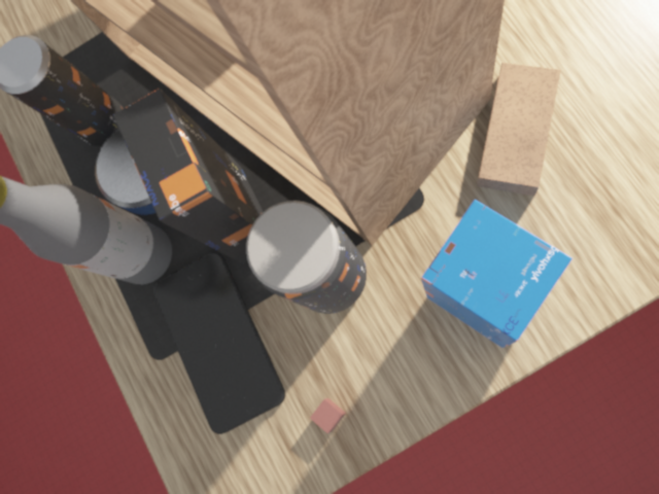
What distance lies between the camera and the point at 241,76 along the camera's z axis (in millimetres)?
433

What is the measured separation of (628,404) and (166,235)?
3.393 ft

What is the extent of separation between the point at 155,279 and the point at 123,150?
0.417 feet

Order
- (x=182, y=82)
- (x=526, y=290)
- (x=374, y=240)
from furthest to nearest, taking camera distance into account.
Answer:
(x=182, y=82) > (x=374, y=240) > (x=526, y=290)

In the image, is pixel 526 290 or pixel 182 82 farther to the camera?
pixel 182 82

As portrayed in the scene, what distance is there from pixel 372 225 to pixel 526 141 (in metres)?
0.153

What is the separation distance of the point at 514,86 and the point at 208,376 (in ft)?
1.230

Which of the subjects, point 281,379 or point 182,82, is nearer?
point 281,379

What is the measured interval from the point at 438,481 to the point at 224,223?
3.245ft

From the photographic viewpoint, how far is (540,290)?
0.417 meters

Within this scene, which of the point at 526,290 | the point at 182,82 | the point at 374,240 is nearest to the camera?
the point at 526,290

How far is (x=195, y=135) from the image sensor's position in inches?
18.55

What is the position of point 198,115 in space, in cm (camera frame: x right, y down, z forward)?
(-13.2, -13.2, 62.8)

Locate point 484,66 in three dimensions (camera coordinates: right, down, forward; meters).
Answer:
(0.121, -0.141, 0.486)

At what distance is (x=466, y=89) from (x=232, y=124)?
23.6 cm

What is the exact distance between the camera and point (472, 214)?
435 millimetres

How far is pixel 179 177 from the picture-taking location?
1.382 ft

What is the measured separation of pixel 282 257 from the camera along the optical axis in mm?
430

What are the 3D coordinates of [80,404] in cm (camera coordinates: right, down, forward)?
(-57.9, 36.8, 145.4)

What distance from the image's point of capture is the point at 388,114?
1.248ft

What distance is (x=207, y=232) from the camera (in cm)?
47.6

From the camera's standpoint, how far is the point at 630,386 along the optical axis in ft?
4.081
